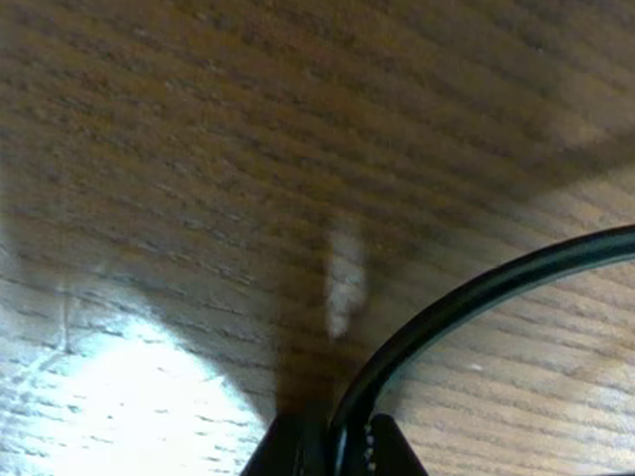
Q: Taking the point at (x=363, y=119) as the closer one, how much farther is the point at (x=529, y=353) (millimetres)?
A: 26 millimetres
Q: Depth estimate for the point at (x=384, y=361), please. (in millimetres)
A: 89 millimetres
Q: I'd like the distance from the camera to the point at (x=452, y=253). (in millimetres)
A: 82 millimetres
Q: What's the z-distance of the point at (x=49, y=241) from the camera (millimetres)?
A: 71 millimetres
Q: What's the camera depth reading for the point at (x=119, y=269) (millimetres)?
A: 75 millimetres
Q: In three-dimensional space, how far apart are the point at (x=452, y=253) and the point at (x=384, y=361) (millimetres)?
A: 21 millimetres
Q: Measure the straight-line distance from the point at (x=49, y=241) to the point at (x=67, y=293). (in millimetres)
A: 8 millimetres
